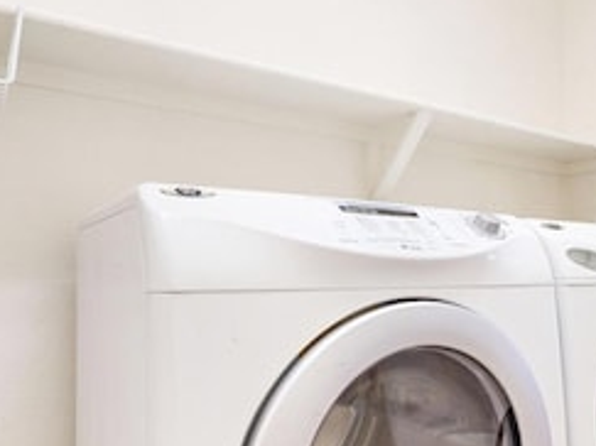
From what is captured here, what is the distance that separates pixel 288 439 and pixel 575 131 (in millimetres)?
1809

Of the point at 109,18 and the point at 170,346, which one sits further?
the point at 109,18

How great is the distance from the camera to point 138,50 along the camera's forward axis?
125 centimetres

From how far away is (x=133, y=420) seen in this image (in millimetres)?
776

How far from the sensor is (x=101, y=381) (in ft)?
3.27

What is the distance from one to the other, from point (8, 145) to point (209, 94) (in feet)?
1.33

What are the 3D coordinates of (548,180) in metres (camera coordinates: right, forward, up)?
(0.92, 2.04, 0.16)

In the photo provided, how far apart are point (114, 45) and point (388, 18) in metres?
0.87

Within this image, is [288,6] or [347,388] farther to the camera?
[288,6]

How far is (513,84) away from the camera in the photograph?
2001mm

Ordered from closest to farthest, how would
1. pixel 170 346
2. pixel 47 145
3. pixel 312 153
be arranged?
1. pixel 170 346
2. pixel 47 145
3. pixel 312 153

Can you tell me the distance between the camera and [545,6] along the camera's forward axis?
211 centimetres

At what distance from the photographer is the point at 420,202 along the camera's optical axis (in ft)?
5.78

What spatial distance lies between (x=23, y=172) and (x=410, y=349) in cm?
89

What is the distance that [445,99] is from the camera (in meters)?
1.86

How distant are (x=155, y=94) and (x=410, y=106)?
570mm

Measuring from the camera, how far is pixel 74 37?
1.21m

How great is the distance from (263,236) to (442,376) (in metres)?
0.35

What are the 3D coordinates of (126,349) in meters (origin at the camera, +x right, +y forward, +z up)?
(-0.20, 0.82, -0.16)

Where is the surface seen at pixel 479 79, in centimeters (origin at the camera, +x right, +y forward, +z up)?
(61, 193, 48)

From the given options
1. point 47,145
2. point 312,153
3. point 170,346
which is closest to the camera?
point 170,346

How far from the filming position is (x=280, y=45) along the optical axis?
163 cm

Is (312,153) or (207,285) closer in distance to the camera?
(207,285)
